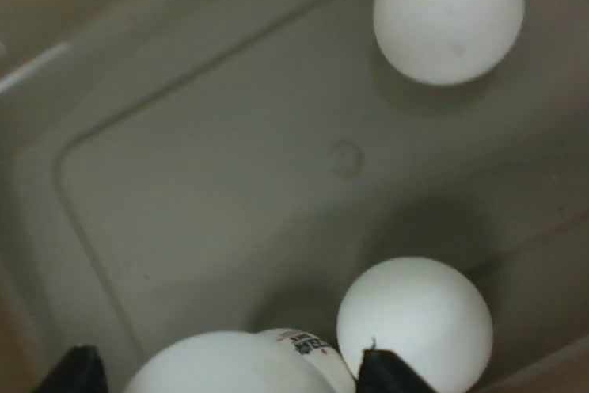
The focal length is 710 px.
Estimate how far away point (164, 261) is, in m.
0.24
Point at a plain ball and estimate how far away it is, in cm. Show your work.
Position in the image: (450, 1)
Opposite edges: (374, 10), (524, 10)
Span in pixels = 524 - 374 = 150 px
Physical span: about 4.1 cm
Distance from the camera = focal length * physical span / span in pixels = 710 * 4.1 / 150 = 19.4 cm
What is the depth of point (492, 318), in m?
0.22
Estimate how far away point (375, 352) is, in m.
0.11
